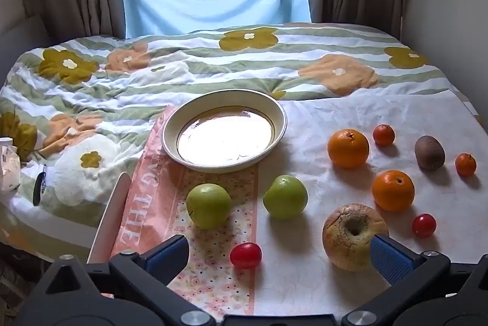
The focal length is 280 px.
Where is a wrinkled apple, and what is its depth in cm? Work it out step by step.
Location: (351, 236)
Endpoints: (336, 266), (367, 206)
Span in the image = sqrt((367 - 336)^2 + (266 - 206)^2) = 68 px
Physical span: about 7.0 cm
Depth = focal length * physical span / span in the image = 280 * 7.0 / 68 = 28.8 cm
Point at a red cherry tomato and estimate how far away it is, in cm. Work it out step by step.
Location: (246, 255)
Endpoints: (229, 256), (261, 255)
Span in the image = sqrt((261 - 229)^2 + (256 - 255)^2) = 32 px
Physical span: about 3.6 cm
Depth = focal length * physical span / span in the image = 280 * 3.6 / 32 = 31.5 cm
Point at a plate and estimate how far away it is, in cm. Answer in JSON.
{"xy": [224, 133], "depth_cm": 45.6}
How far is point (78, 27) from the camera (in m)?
1.15
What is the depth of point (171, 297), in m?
0.07
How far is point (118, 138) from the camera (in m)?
0.78
